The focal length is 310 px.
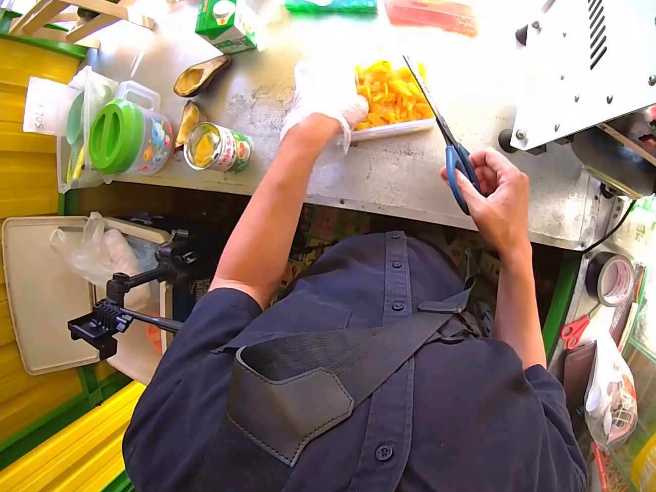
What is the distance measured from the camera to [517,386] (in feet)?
0.679

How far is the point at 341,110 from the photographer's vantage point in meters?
0.328

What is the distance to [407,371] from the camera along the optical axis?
21.8cm

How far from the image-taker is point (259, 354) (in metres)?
0.227

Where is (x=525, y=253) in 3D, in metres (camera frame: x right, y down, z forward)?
(0.232, 0.009, 0.315)

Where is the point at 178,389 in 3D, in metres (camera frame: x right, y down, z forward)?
(-0.123, 0.118, 0.215)

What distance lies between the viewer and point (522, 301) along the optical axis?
323mm

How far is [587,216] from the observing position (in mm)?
402

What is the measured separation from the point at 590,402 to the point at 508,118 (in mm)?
524

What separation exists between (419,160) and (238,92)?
0.351 m

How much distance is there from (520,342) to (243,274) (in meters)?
0.359

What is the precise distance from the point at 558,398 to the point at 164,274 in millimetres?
624

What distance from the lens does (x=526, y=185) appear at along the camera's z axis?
30.0cm

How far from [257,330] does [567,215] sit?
0.508 m

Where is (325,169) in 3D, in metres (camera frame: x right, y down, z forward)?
(-0.004, -0.125, 0.502)

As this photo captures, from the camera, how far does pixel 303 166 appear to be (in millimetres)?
343

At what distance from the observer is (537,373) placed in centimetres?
31.5

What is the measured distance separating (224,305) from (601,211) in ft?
2.034
